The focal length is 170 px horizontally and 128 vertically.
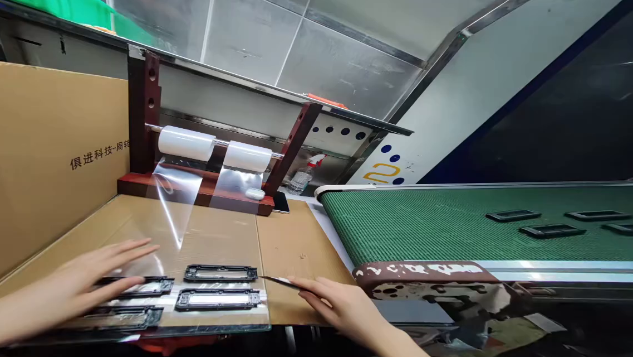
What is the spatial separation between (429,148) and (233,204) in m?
0.862

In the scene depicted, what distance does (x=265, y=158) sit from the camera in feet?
1.401

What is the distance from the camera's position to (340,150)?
0.760 metres

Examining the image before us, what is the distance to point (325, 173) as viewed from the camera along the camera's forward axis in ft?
2.632

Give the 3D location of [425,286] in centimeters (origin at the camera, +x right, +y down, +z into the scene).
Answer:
(16.7, 23.3, 34.1)

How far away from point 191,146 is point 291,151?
0.803ft

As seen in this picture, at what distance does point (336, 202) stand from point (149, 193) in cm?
51.3

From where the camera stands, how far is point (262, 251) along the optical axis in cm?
36.6

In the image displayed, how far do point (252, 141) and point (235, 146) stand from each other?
1.135ft

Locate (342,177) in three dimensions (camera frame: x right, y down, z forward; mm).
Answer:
(103, -6, 818)

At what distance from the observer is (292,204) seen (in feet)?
2.052

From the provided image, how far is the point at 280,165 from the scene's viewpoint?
0.458m

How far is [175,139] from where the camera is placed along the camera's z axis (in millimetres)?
322

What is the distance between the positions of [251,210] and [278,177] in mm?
139

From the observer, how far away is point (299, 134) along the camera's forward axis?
0.427 metres

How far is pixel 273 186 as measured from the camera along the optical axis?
487 millimetres

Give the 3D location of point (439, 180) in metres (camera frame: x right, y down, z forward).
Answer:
(0.581, 0.012, 1.067)

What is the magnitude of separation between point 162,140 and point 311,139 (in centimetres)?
50.2
